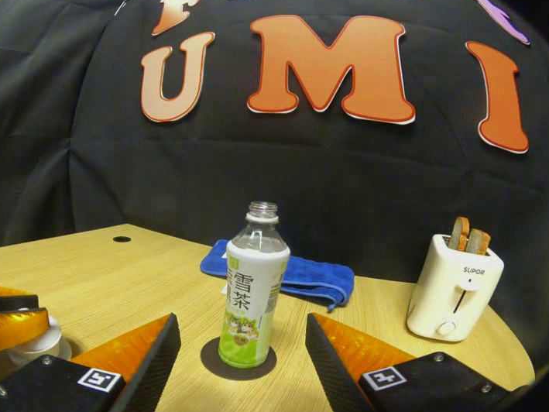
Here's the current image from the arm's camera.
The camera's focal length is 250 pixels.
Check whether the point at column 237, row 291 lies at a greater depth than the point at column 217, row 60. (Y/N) N.
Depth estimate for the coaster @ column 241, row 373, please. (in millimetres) About 209 mm.
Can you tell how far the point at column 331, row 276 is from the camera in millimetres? About 444 mm.
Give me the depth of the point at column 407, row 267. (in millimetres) About 468 mm.
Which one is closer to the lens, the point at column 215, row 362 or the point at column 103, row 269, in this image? The point at column 215, row 362.
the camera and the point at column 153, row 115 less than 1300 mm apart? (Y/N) Y.
